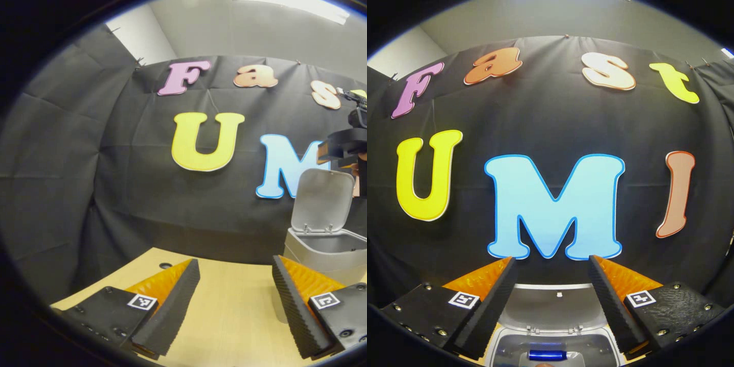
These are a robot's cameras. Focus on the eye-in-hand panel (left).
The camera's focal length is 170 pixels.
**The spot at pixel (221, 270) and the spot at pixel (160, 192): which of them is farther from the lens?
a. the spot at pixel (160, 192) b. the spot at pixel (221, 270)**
a

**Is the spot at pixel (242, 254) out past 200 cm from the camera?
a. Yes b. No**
b

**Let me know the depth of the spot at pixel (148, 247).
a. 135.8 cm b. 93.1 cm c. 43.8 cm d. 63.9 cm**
b

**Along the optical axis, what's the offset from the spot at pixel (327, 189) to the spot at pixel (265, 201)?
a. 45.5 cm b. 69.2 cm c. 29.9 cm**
c

